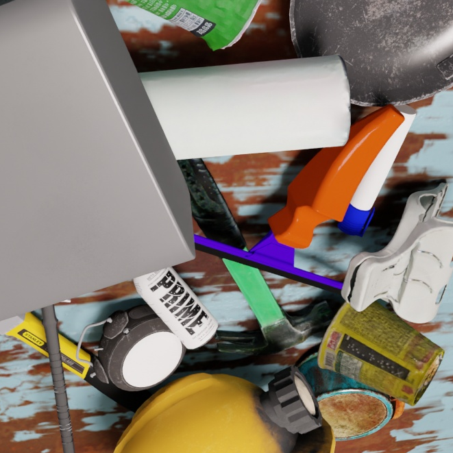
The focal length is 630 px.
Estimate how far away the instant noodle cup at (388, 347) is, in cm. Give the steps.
Edge pixels: (329, 325), (437, 370)
True size ≈ 12.5 cm
Apparent size = √((437 − 329)² + (370 − 325)²) = 117 px
Depth = focal length × true size ÷ apparent size = 630 × 12.5 ÷ 117 = 67.3 cm
